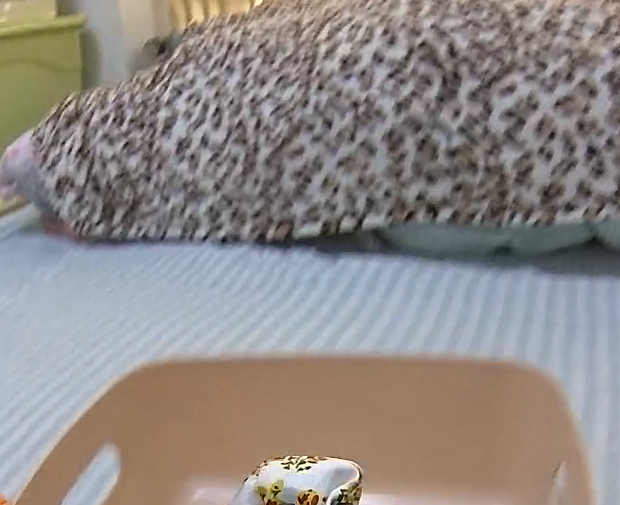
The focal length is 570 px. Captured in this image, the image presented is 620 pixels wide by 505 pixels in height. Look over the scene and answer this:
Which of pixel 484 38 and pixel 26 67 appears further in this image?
pixel 26 67

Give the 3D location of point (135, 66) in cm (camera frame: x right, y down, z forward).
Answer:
(-50.3, -56.6, 161.6)

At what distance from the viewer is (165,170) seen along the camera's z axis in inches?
35.70

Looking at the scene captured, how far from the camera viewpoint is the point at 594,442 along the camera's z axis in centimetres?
41.3

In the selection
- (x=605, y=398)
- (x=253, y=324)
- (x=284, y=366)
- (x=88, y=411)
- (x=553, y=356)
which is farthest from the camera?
(x=253, y=324)

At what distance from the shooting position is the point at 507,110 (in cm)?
67.7

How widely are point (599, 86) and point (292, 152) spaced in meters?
0.41

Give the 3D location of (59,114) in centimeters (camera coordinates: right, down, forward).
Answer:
(-47.4, -28.5, 103.8)

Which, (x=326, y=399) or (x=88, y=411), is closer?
(x=88, y=411)

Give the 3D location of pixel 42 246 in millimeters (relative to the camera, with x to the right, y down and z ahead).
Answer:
(-511, -31, 1045)

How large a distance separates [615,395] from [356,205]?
0.43 m

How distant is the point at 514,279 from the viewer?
0.71m

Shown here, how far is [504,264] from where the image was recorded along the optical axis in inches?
29.63

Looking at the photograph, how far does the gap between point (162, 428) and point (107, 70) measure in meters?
1.46

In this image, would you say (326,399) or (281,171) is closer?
(326,399)

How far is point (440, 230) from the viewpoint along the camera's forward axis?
0.77 m

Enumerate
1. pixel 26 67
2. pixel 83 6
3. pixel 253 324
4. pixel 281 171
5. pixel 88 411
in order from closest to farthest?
pixel 88 411 < pixel 253 324 < pixel 281 171 < pixel 26 67 < pixel 83 6

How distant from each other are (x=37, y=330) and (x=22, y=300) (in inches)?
5.06

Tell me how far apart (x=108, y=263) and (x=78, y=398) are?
1.295 feet

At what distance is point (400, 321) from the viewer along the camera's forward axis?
64.2 cm

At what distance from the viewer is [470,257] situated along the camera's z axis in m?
0.78

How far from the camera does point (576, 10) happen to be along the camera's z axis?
27.91 inches

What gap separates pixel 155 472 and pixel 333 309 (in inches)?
12.82
